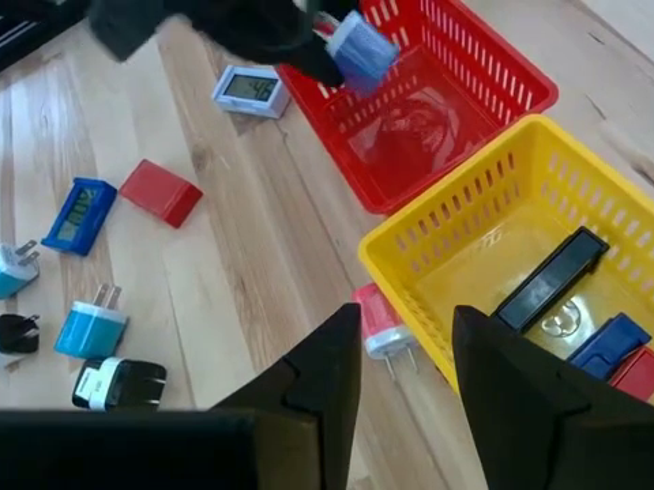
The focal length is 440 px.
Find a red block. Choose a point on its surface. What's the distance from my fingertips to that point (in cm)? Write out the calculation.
Where the fingertips would meet: at (410, 322), depth ≈ 10.9 cm
Red block: at (156, 189), depth ≈ 33.6 cm
Forward = object depth − fingertip depth = 33.6 − 10.9 = 22.7 cm
Right of the fingertips ≈ -17.2 cm
Down from the fingertips ≈ -6.2 cm
Total distance = √(forward² + right² + down²) = √(22.7² + (-17.2)² + (-6.2)²) = 29.1 cm
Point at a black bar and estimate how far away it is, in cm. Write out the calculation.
Position in the image: (574, 259)
Edges: (537, 267), (563, 293)
Apparent size = √((563 − 537)² + (293 − 267)²) = 37 px
Real size ≈ 1.7 cm
Distance = focal length × real size ÷ apparent size = 440 × 1.7 ÷ 37 = 20.2 cm
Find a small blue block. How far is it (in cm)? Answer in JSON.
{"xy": [598, 355], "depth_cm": 19.0}
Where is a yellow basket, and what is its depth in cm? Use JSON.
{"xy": [462, 244], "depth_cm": 25.6}
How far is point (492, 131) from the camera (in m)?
0.285
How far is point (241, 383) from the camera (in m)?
0.272
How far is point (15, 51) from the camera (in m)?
0.495
